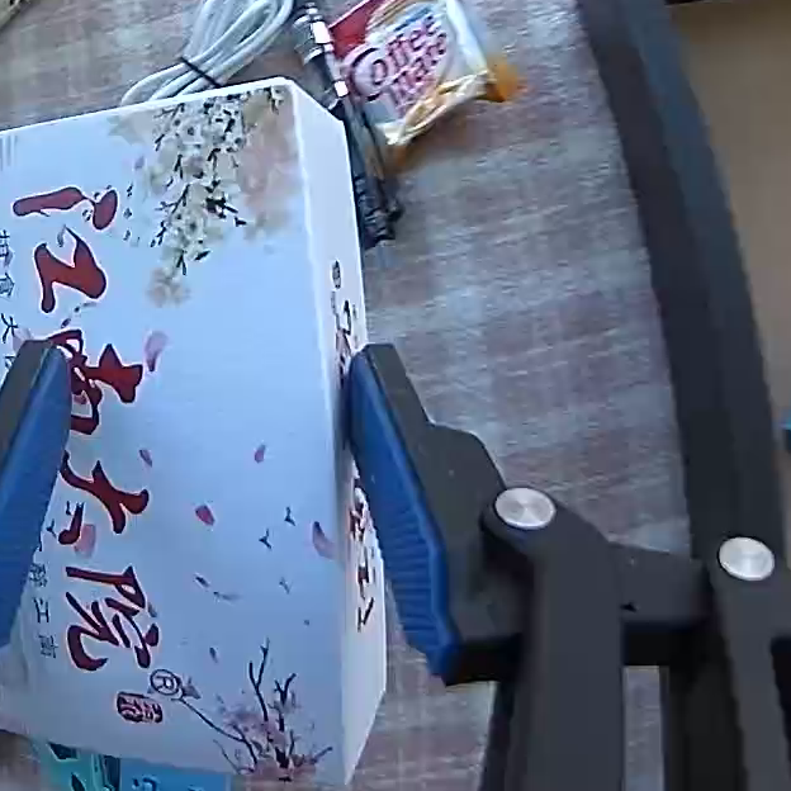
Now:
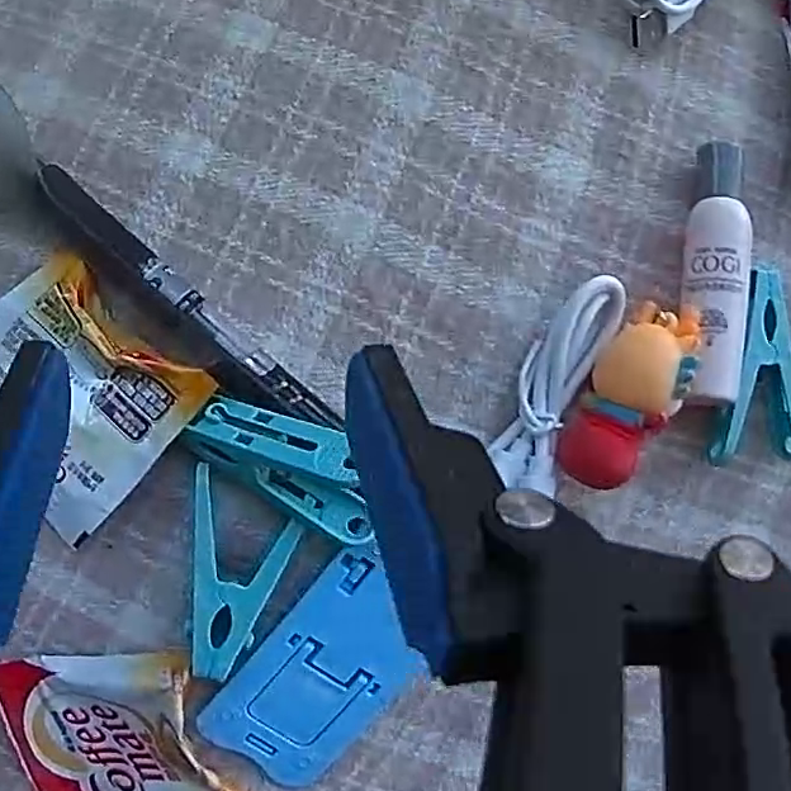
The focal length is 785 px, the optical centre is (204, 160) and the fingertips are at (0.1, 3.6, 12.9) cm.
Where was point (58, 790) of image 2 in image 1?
out of view
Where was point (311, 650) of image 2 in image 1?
[150, 787]
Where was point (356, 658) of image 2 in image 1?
[183, 782]
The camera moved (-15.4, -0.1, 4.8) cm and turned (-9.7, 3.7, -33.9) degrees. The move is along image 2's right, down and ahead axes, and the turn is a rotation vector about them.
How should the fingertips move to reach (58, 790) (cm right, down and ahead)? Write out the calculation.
Same point in image 1: out of view, so can't triangulate
Depth ≈ 15.7 cm
Right of the camera ≈ -3.9 cm
Down from the camera ≈ 16.9 cm
From the fingertips = (right, down, depth) - fingertips = (-3.9, 16.9, 15.7) - (0.1, 3.6, 12.9) = (-4.0, 13.3, 2.8) cm
Is that point where the fingertips would close? no
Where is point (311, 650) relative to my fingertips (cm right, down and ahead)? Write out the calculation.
Same point in image 1: (150, 787)
Lens distortion: too large to triangulate
Depth ≈ 16.3 cm
Right of the camera ≈ 2.6 cm
Down from the camera ≈ 12.0 cm
From the fingertips = (right, down, depth) - fingertips = (2.6, 12.0, 16.3) - (0.1, 3.6, 12.9) = (2.5, 8.4, 3.4) cm
Is that point where the fingertips would close? no
